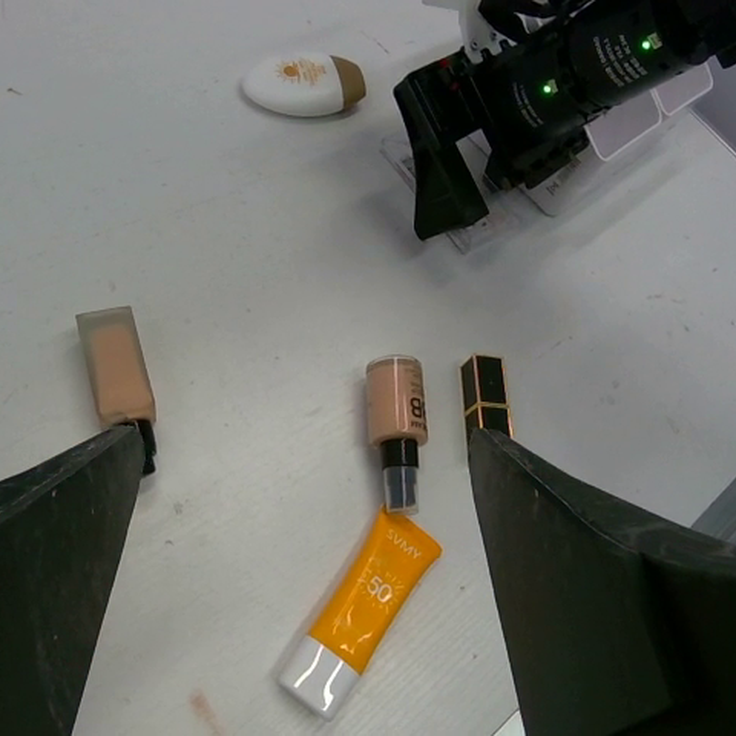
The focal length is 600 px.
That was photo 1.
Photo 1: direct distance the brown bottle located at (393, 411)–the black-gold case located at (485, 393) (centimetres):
7.4
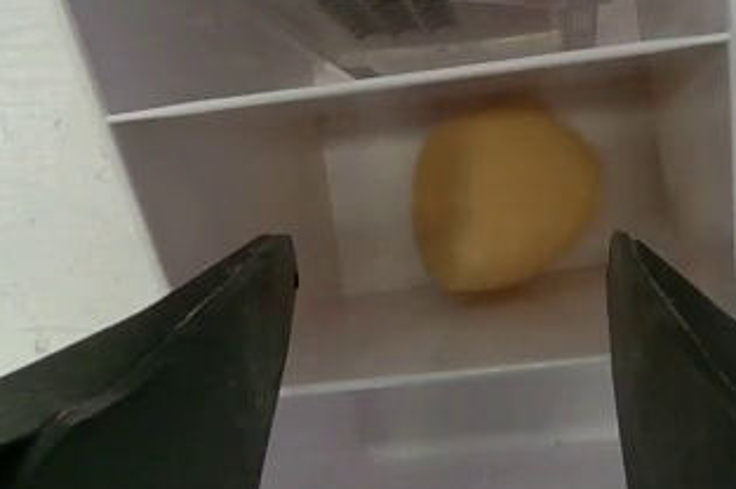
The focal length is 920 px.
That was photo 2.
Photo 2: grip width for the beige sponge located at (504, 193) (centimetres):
4.9
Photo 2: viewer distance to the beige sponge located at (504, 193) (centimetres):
22.0
